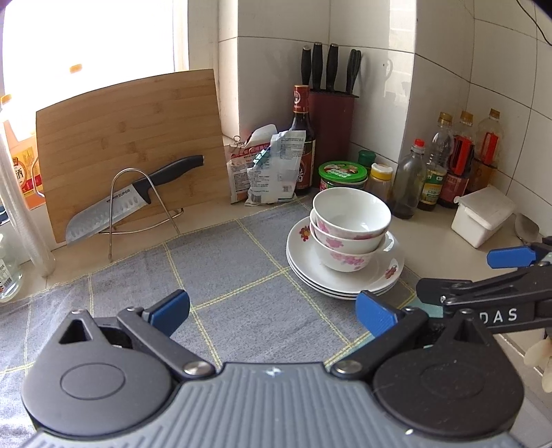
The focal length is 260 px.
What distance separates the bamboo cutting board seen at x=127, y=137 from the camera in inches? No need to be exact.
It's 14 inches away.
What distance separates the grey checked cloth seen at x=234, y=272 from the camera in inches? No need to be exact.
It's 15 inches away.
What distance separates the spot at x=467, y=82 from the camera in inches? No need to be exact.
It's 20 inches away.
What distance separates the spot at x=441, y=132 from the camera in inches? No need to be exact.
It's 18 inches away.
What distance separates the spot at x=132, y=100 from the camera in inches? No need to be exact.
It's 14 inches away.
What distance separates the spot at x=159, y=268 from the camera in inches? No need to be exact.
It's 15 inches away.
